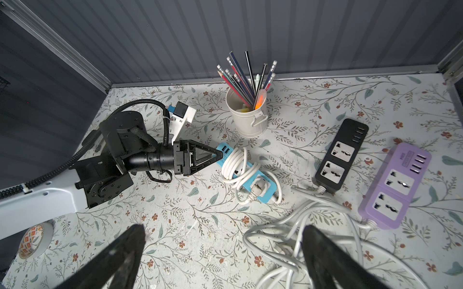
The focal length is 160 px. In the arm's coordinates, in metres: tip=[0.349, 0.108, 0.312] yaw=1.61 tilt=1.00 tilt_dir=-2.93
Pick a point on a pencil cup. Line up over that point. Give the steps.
Pencil cup: at (251, 122)
Spot straight below the gripper: (262, 238)
Error right in the image ≈ 0.005 m, after correcting for the viewing angle (in raw pixels, the point is left of the landing spot)
Error up in the image ≈ 0.220 m
Image right, in the arm's axes = (cos(yaw), sin(yaw)) = (cos(1.61), sin(1.61)) = (-0.039, 0.999)
Image up, in the arm's axes = (-sin(yaw), cos(yaw)) = (-0.999, -0.039)
Move = error right * image right + error up * image up = 0.005 * (-0.039, 0.999) + 0.220 * (-0.999, -0.039) = (-0.220, -0.004) m
Goal = tip + move = (0.349, 0.108) + (-0.220, -0.004) = (0.129, 0.104) m
Distance to move = sqrt((-0.220)^2 + (-0.004)^2) = 0.220 m
Already lined up (within 0.02 m)? 0.220 >= 0.02, so no
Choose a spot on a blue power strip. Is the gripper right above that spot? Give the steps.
Blue power strip: at (225, 148)
Spot straight below the gripper: (262, 238)
Error right in the image ≈ -0.062 m
Error up in the image ≈ 0.173 m
Image right, in the arm's axes = (cos(yaw), sin(yaw)) = (cos(1.61), sin(1.61)) = (-0.039, 0.999)
Image up, in the arm's axes = (-sin(yaw), cos(yaw)) = (-0.999, -0.039)
Move = error right * image right + error up * image up = -0.062 * (-0.039, 0.999) + 0.173 * (-0.999, -0.039) = (-0.170, -0.069) m
Goal = tip + move = (0.349, 0.108) + (-0.170, -0.069) = (0.179, 0.039) m
Distance to move = sqrt((-0.170)^2 + (-0.069)^2) = 0.183 m
Lined up (within 0.02 m)? 0.183 >= 0.02, so no
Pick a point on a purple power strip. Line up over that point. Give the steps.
Purple power strip: at (389, 195)
Spot straight below the gripper: (262, 238)
Error right in the image ≈ 0.234 m
Error up in the image ≈ 0.065 m
Image right, in the arm's axes = (cos(yaw), sin(yaw)) = (cos(1.61), sin(1.61)) = (-0.039, 0.999)
Image up, in the arm's axes = (-sin(yaw), cos(yaw)) = (-0.999, -0.039)
Move = error right * image right + error up * image up = 0.234 * (-0.039, 0.999) + 0.065 * (-0.999, -0.039) = (-0.074, 0.231) m
Goal = tip + move = (0.349, 0.108) + (-0.074, 0.231) = (0.275, 0.339) m
Distance to move = sqrt((-0.074)^2 + 0.231^2) = 0.243 m
Already lined up (within 0.02 m)? 0.243 >= 0.02, so no
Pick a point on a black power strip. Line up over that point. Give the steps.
Black power strip: at (344, 147)
Spot straight below the gripper: (262, 238)
Error right in the image ≈ 0.191 m
Error up in the image ≈ 0.158 m
Image right, in the arm's axes = (cos(yaw), sin(yaw)) = (cos(1.61), sin(1.61)) = (-0.039, 0.999)
Image up, in the arm's axes = (-sin(yaw), cos(yaw)) = (-0.999, -0.039)
Move = error right * image right + error up * image up = 0.191 * (-0.039, 0.999) + 0.158 * (-0.999, -0.039) = (-0.165, 0.185) m
Goal = tip + move = (0.349, 0.108) + (-0.165, 0.185) = (0.184, 0.293) m
Distance to move = sqrt((-0.165)^2 + 0.185^2) = 0.248 m
Already lined up (within 0.02 m)? 0.248 >= 0.02, so no
